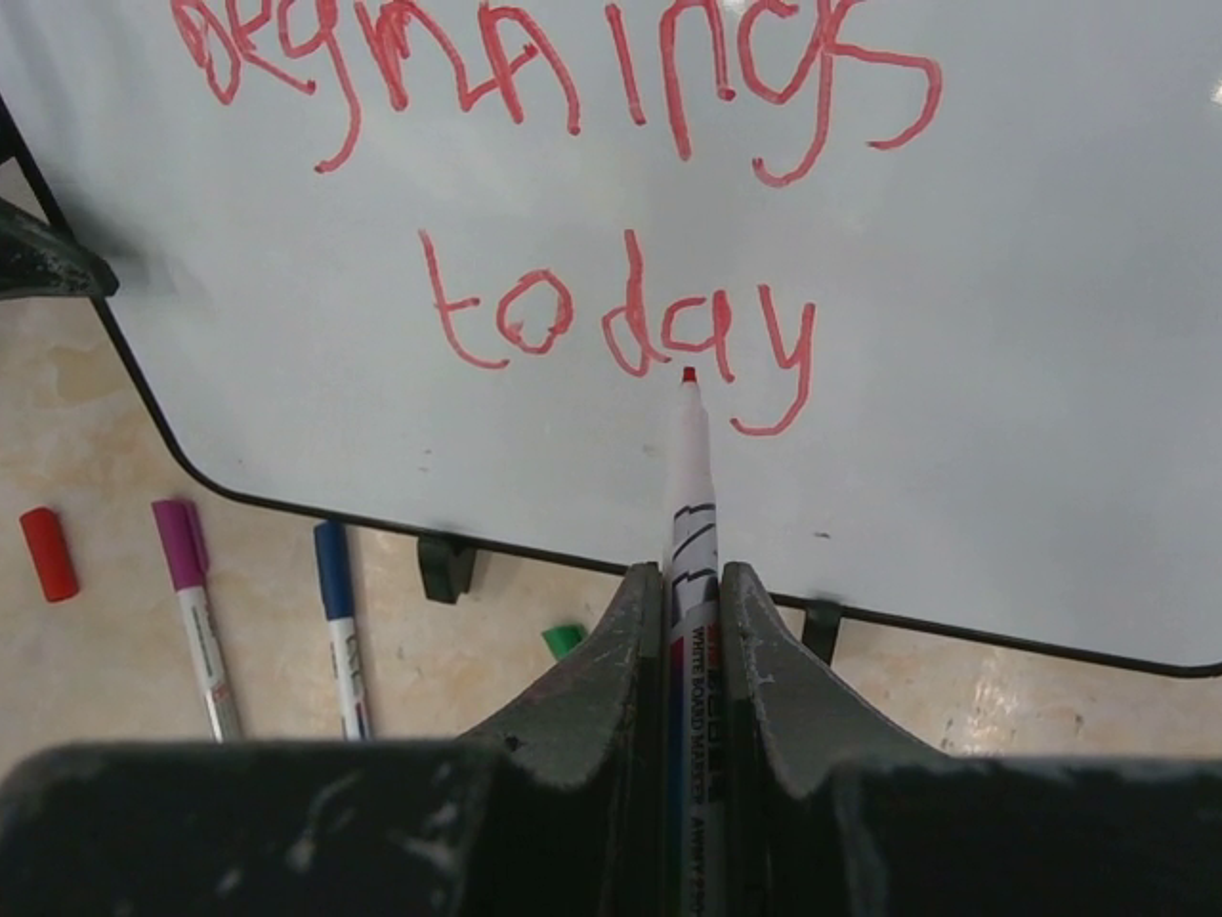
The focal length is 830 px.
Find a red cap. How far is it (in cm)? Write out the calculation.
Position in the image: (44, 533)
Endpoints: (35, 508), (65, 599)
Size in pixels = sqrt((65 - 35)**2 + (599 - 508)**2) = 96 px
Physical size ~ 4.3 cm
Distance = focal length * physical size / size in pixels = 830 * 4.3 / 96 = 37.2 cm
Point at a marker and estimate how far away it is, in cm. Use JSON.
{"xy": [172, 511], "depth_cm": 35.9}
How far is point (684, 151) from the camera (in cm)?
21.1
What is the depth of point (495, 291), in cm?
25.1
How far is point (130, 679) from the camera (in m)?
0.363
